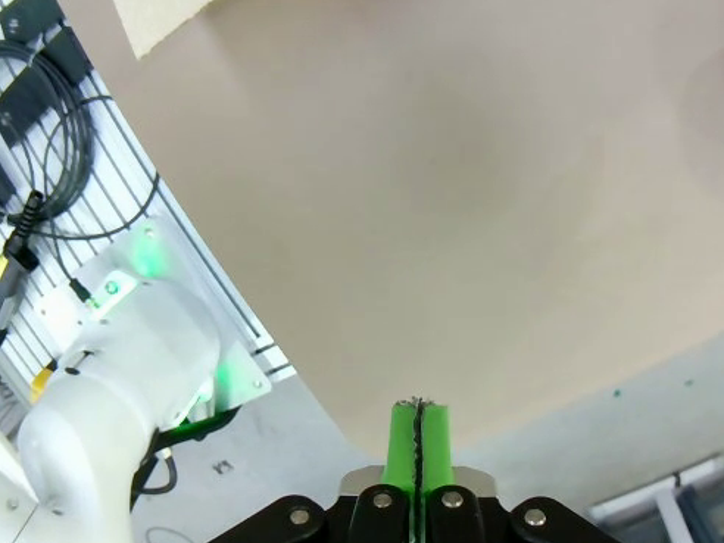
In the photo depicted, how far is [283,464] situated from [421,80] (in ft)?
4.926

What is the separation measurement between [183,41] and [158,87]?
0.037 m

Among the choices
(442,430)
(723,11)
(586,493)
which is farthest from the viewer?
(586,493)

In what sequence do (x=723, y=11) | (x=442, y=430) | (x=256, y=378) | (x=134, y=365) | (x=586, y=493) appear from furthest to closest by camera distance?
(x=586, y=493) → (x=256, y=378) → (x=134, y=365) → (x=723, y=11) → (x=442, y=430)

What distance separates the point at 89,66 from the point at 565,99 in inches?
18.08

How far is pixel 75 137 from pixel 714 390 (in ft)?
5.473

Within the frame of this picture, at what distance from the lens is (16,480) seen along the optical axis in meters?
0.662

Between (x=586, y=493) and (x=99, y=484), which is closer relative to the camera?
(x=99, y=484)

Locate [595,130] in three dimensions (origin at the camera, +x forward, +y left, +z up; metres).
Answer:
(0.323, -0.154, 0.096)

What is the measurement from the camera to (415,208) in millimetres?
358

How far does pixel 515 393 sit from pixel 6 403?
77.2 cm

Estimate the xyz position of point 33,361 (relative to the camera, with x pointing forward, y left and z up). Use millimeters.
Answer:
(645, 466, -121)

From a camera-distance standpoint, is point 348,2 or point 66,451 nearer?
point 348,2

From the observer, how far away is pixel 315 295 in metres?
0.391

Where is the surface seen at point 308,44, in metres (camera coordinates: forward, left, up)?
(0.323, 0.036, 0.147)

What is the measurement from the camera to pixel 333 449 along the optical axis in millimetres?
1554

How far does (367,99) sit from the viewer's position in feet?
1.093

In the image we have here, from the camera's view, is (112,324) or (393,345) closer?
(393,345)

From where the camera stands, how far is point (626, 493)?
1.494 metres

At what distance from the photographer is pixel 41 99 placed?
0.486 m

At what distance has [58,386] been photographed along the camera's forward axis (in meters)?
0.396

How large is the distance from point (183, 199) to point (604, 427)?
142.5 centimetres

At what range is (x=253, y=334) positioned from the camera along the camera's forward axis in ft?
1.932
